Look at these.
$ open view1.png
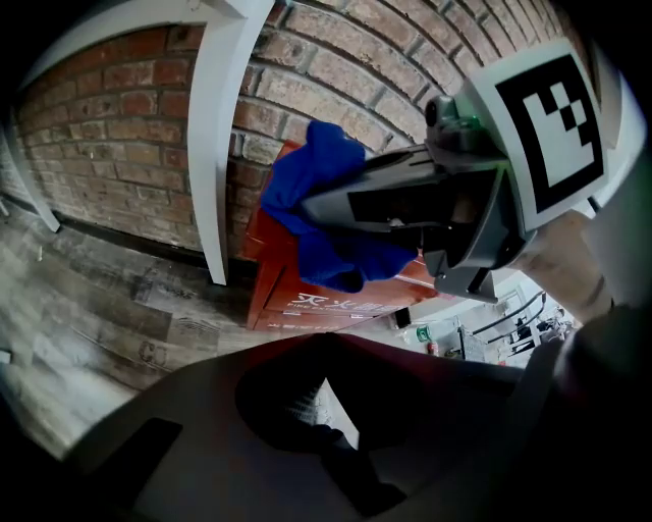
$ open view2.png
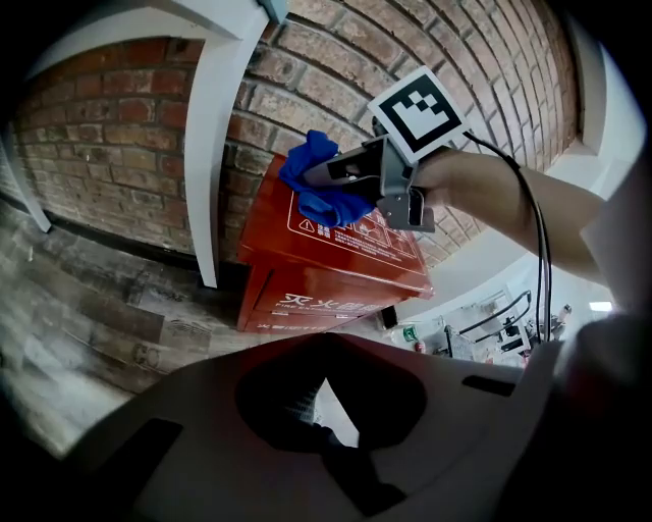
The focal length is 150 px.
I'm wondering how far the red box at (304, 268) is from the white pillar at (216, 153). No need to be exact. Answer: 24cm
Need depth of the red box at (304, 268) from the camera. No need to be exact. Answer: 16cm
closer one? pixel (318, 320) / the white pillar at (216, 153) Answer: the white pillar at (216, 153)
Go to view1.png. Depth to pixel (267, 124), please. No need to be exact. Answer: 20cm
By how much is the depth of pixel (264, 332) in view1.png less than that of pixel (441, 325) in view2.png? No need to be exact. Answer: 16cm
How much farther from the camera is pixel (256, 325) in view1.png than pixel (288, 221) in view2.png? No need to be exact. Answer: 24cm
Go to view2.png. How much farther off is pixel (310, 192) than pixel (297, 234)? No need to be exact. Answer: 3cm
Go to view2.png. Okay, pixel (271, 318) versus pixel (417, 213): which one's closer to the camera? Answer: pixel (417, 213)
